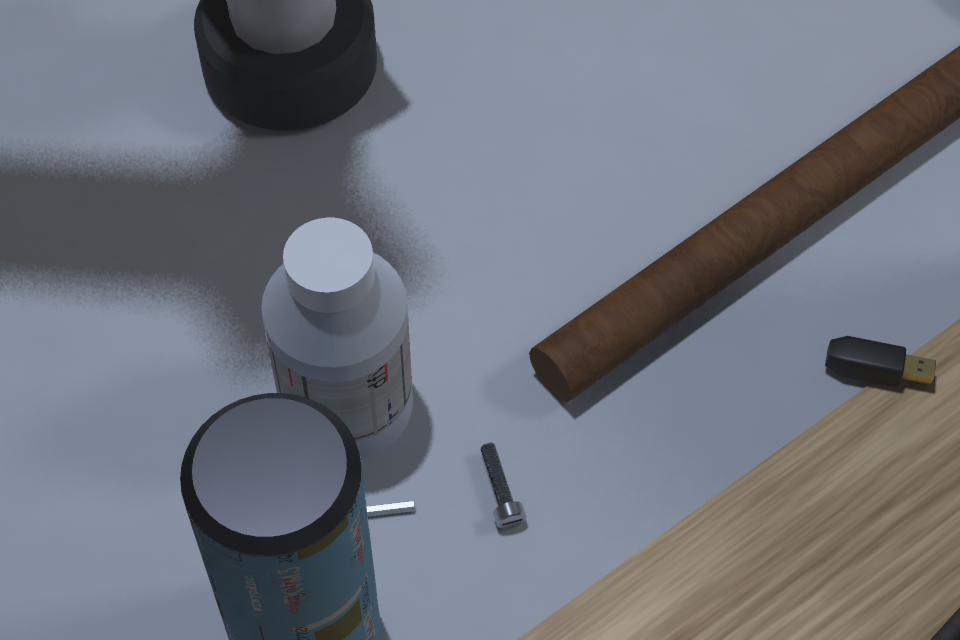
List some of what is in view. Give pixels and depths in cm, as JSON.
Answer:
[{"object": "can", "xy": [282, 521], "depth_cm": 49.7}, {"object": "bottle", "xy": [341, 331], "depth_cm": 59.0}]

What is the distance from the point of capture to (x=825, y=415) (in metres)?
0.67

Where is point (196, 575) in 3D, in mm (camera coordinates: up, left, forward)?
(-93, 103, 633)

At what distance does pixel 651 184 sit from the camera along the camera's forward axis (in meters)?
0.72

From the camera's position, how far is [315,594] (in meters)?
0.53

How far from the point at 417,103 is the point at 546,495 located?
0.19 metres

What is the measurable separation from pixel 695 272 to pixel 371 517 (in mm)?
156

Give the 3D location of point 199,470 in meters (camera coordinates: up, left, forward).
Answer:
(-0.044, 0.082, 0.506)

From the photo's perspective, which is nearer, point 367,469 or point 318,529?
point 318,529

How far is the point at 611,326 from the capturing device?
2.161 feet

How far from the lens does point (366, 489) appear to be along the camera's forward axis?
0.65m

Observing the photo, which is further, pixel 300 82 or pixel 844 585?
pixel 300 82

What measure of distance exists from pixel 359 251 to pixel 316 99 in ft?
0.51

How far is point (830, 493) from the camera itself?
0.65m

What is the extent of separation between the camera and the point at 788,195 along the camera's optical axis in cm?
69.0

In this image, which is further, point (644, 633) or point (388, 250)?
point (388, 250)

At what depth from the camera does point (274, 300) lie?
23.60 inches

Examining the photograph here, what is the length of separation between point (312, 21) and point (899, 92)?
0.799ft
